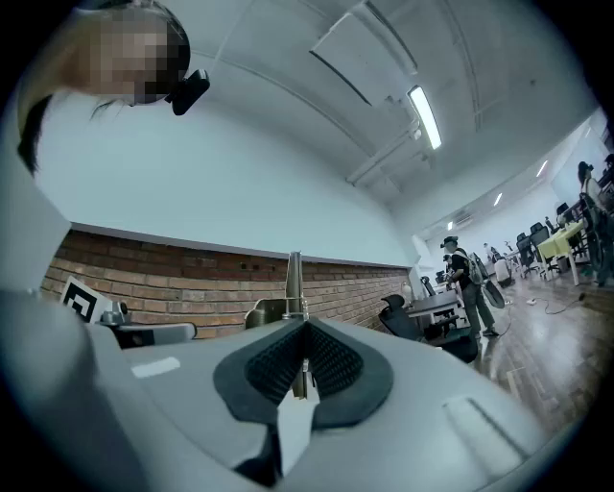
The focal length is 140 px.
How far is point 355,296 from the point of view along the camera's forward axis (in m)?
1.350

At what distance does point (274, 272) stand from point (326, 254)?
420 millimetres

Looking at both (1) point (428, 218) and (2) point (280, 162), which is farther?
(1) point (428, 218)

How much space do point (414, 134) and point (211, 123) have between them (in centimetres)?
251.3

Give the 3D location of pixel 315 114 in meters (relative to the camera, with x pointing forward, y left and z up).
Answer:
(1.518, -0.121, 1.719)

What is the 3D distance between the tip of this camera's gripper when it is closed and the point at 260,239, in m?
0.759

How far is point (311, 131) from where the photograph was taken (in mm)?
1718

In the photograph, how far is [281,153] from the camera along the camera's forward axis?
54.41 inches

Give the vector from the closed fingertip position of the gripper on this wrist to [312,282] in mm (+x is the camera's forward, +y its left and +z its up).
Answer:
(985, -56, -226)

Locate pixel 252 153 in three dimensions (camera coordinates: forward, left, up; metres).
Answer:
(1.107, 0.465, 0.816)

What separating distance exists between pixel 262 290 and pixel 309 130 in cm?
208.6

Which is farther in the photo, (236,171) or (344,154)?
(344,154)

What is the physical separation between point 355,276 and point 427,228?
257.6cm

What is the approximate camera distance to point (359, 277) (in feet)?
5.002

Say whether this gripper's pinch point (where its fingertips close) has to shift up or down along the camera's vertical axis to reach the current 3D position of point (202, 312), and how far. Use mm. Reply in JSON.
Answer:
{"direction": "down", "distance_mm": 273}

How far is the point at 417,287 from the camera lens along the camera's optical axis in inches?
102.46

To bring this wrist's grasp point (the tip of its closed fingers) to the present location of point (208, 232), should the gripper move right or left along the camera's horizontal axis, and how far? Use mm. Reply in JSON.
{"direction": "left", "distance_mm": 479}

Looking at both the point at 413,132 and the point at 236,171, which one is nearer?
the point at 236,171

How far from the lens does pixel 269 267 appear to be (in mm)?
928

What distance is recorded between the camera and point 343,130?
173.9 cm

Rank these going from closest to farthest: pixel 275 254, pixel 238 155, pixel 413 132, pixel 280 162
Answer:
pixel 275 254
pixel 238 155
pixel 280 162
pixel 413 132

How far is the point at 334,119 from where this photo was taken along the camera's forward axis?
1599 mm

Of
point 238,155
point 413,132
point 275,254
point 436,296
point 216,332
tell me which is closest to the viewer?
point 216,332

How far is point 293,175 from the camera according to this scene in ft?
4.338

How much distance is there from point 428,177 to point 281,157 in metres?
3.274

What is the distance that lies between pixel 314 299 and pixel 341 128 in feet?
7.284

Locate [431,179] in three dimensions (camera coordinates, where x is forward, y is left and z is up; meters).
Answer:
(2.463, -2.776, 1.490)
